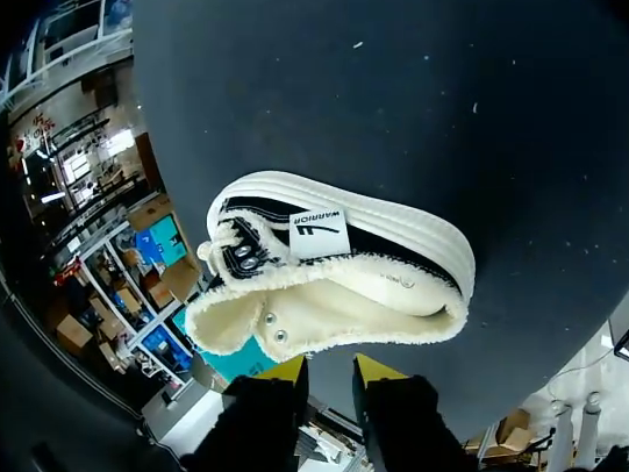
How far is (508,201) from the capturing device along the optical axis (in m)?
0.105

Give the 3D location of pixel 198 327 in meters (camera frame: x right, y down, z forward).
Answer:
(-0.080, 0.060, 0.145)

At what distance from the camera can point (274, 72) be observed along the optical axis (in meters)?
0.157

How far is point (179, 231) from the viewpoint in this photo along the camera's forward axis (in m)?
1.352

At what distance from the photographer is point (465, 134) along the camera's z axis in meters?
0.105

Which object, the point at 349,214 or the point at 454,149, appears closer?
the point at 454,149

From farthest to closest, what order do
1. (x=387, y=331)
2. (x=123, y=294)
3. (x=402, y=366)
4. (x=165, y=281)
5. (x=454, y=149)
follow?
1. (x=123, y=294)
2. (x=165, y=281)
3. (x=402, y=366)
4. (x=387, y=331)
5. (x=454, y=149)

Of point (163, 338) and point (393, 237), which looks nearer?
point (393, 237)

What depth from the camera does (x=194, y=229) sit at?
0.457 m

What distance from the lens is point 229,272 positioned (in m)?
0.136

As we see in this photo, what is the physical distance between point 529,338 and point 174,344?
3444mm

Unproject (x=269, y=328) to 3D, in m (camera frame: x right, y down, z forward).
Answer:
(-0.037, 0.074, 0.186)

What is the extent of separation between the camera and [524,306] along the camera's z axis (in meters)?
0.120

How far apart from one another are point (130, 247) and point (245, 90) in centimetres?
256.8

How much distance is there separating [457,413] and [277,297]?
0.987 feet

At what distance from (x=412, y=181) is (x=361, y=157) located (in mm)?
38

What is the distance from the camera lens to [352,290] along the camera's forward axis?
0.194 metres

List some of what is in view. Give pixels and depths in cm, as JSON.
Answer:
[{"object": "shoe", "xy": [334, 267], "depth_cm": 12.5}]
